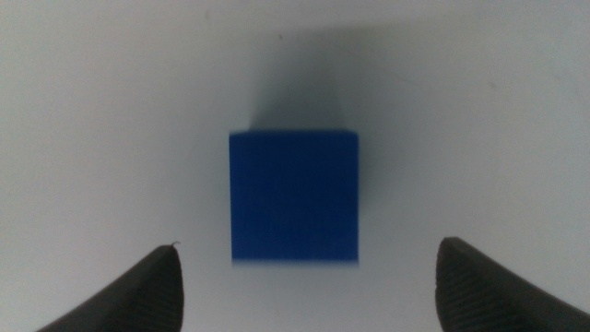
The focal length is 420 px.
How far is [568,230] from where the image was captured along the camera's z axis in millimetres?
204

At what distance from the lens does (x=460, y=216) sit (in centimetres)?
20.6

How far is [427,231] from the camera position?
20.8 cm

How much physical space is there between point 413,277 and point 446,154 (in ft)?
0.208

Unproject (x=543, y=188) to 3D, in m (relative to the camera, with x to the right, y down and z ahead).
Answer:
(0.120, 0.011, 0.203)

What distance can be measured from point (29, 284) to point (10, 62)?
4.46 inches

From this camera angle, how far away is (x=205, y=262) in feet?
0.702

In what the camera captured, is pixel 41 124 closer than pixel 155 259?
No

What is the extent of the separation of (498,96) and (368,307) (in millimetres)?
121

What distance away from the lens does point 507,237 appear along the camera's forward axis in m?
0.206

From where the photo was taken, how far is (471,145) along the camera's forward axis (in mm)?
202

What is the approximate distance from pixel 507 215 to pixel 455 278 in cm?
11.8

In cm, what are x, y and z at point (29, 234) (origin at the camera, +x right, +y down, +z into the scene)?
(-13.6, 3.5, 21.5)

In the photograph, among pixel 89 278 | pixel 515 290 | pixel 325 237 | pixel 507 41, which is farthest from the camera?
pixel 89 278

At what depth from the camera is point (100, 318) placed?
80 millimetres

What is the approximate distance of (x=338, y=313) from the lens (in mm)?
214

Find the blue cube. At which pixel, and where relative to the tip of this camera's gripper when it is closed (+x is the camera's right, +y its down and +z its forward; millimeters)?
(292,197), offset (-5, -19, 43)
